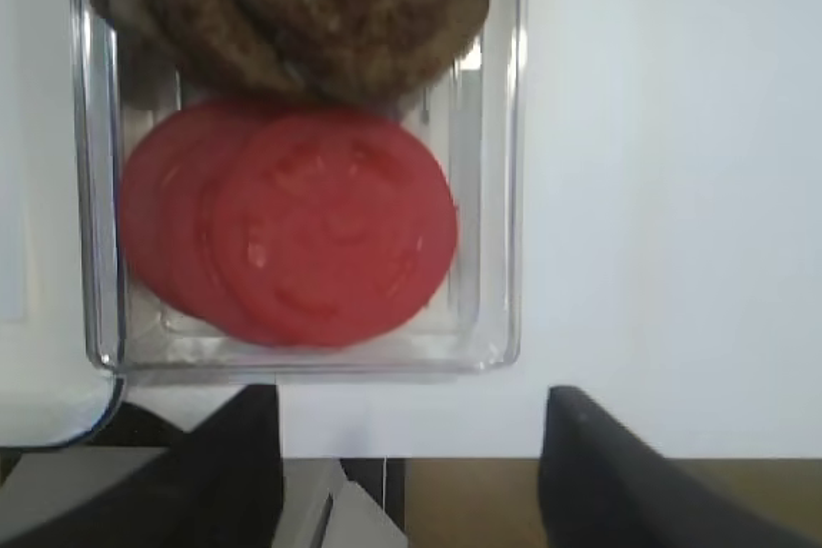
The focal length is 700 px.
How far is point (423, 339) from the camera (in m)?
0.263
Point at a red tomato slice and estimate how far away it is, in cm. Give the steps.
Location: (336, 231)
Opposite edges: (276, 331), (395, 126)
Size in the image = √((395 − 276)² + (331 − 126)²) = 237 px
Actual size ≈ 8.0 cm
Distance from the camera = focal length × actual size / size in the image = 700 × 8.0 / 237 = 23.6 cm
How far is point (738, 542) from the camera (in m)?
0.070
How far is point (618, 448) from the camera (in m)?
0.094
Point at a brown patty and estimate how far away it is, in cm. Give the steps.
Location: (193, 5)
Opposite edges: (191, 58), (246, 17)
Size in the image = √((246 − 191)² + (58 − 17)²) = 69 px
Actual size ≈ 2.0 cm
Distance from the camera = focal length × actual size / size in the image = 700 × 2.0 / 69 = 20.3 cm
